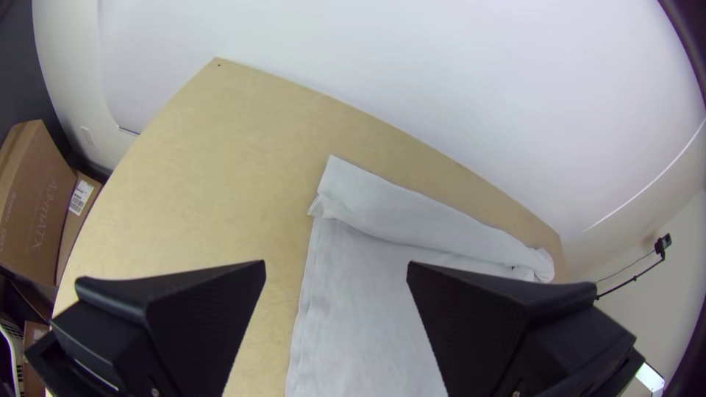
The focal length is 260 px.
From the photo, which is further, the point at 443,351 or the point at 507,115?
the point at 507,115

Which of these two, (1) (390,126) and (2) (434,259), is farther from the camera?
(1) (390,126)

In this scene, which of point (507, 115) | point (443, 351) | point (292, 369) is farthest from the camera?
point (507, 115)

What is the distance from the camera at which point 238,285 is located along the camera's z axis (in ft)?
0.269

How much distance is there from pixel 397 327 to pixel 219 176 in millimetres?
303

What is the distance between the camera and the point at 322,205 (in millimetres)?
343

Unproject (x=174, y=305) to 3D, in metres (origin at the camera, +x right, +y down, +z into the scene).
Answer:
(-0.039, 0.025, 0.048)

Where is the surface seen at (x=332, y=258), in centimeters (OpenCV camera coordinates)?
(-0.6, 7.1, 31.1)

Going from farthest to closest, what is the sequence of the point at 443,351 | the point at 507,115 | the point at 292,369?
the point at 507,115 → the point at 292,369 → the point at 443,351

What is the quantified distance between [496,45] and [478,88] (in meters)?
0.101

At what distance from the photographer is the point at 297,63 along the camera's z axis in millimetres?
425

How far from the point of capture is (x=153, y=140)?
0.282 m

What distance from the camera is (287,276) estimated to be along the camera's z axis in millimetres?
279

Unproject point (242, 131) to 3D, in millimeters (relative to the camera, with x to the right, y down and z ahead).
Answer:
(-140, -105, 350)

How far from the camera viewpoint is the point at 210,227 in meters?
0.268

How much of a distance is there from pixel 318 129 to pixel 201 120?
19.2 centimetres

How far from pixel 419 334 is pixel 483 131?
0.441 m

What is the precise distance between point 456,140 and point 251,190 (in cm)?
45.3

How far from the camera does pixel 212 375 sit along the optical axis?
0.060m

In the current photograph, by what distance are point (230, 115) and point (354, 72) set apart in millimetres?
237

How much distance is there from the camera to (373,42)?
37.2 centimetres

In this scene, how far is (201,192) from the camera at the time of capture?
28.2 cm
